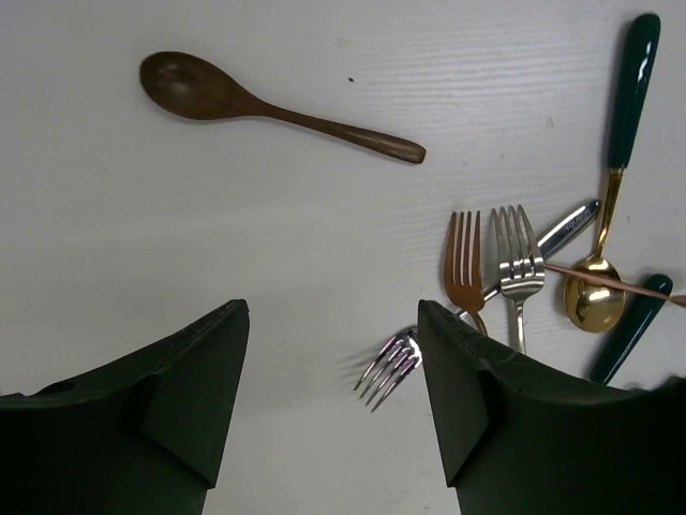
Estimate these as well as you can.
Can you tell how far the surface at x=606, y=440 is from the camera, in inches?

1.8 in

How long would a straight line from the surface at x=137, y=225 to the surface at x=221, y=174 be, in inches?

2.4 in

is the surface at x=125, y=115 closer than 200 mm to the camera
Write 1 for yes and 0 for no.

0

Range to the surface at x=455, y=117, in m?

0.245 m

